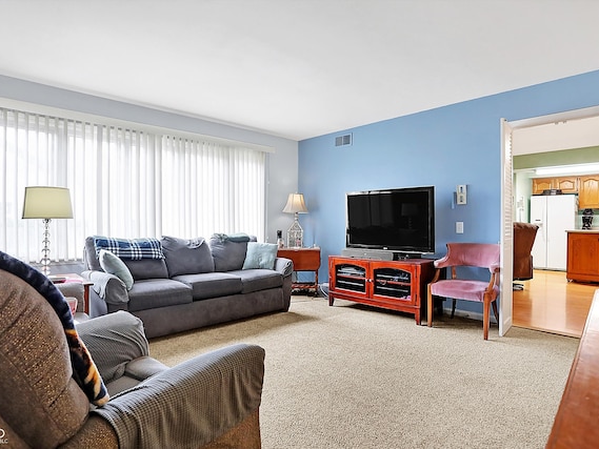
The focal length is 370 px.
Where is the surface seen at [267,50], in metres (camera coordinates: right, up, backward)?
(-0.25, 1.37, -2.93)

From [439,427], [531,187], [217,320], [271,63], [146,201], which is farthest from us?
[531,187]

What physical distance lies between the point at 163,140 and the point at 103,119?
74 cm

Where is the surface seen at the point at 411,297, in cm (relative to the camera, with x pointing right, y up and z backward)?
(121, -78, -395)

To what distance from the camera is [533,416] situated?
1939 mm

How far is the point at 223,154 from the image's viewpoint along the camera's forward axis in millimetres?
5198

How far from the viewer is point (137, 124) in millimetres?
4271

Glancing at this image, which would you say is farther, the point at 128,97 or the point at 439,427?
the point at 128,97

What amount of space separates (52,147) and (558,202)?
8.89 m

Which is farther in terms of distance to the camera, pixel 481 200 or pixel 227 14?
pixel 481 200

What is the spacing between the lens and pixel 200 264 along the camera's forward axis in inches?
171

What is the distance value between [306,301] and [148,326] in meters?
2.20

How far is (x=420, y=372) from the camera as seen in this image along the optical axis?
2532mm

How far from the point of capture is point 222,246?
4.65 metres

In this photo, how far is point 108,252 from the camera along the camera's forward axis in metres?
3.50

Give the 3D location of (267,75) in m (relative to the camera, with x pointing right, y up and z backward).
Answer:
(-0.29, 1.38, -3.42)

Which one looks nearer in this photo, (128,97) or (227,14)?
(227,14)

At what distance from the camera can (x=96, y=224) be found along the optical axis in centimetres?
410

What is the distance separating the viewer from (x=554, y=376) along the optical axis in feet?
7.99

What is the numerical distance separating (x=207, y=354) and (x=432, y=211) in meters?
3.31

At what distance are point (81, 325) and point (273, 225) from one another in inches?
167

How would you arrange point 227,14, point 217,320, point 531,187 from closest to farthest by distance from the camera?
point 227,14 < point 217,320 < point 531,187

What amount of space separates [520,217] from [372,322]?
6.27 m
